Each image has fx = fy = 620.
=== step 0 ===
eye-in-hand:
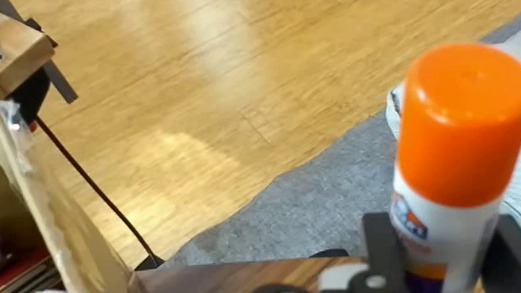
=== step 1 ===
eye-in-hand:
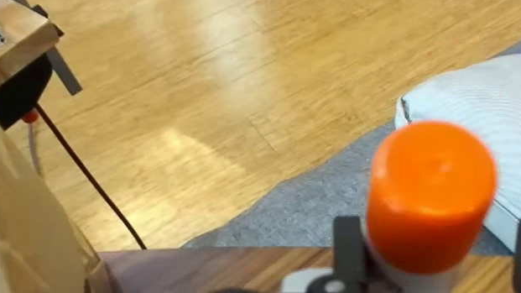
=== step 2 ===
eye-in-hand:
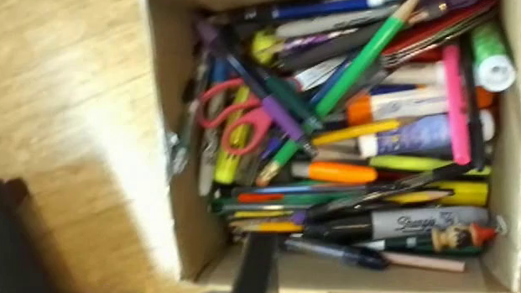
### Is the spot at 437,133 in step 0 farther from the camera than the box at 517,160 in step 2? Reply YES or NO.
NO

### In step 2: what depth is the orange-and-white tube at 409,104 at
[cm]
42 cm

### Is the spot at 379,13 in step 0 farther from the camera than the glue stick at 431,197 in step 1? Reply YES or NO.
YES

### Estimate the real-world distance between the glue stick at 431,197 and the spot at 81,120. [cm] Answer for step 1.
164 cm

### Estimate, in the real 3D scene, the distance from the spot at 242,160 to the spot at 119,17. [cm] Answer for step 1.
70 cm

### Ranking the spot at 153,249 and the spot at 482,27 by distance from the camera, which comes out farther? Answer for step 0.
the spot at 482,27

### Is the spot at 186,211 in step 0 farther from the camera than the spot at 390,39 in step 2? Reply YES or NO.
YES

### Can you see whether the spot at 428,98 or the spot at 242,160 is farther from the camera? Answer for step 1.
the spot at 242,160

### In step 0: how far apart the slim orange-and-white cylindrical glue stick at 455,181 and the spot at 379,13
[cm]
175 cm

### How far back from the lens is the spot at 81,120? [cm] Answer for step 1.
169 cm

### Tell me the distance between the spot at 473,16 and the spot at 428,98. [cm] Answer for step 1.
120 cm

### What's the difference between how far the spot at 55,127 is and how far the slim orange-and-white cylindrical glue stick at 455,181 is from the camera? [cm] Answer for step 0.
157 cm

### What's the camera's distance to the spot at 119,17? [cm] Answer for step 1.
195 cm

